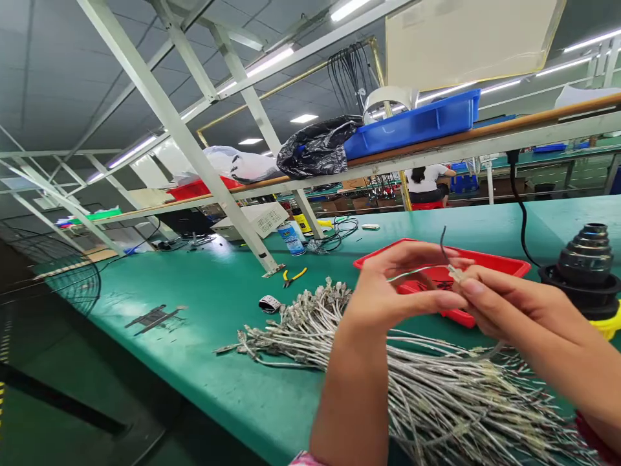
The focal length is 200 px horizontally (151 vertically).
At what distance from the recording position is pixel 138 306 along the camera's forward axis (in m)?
1.09

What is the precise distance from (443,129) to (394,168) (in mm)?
118

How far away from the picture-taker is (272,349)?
18.45 inches

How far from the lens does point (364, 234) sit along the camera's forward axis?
106.4 cm

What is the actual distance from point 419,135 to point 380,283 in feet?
1.12

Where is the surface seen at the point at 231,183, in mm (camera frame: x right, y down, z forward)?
(-257, -221, 748)

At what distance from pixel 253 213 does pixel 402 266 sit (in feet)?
4.88

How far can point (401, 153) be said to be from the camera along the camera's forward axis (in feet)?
1.18

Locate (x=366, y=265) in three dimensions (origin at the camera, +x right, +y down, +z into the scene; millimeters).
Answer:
(51, 39, 176)

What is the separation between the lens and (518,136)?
0.818 feet

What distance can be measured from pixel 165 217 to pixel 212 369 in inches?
82.66

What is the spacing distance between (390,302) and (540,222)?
104.1 centimetres

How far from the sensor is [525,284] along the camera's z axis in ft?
0.35

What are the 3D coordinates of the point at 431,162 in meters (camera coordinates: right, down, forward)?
(0.227, -0.176, 0.341)

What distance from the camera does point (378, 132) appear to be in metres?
0.34

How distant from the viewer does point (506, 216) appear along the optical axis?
87.8 centimetres

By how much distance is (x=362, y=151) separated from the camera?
387 millimetres

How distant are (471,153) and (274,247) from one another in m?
1.22
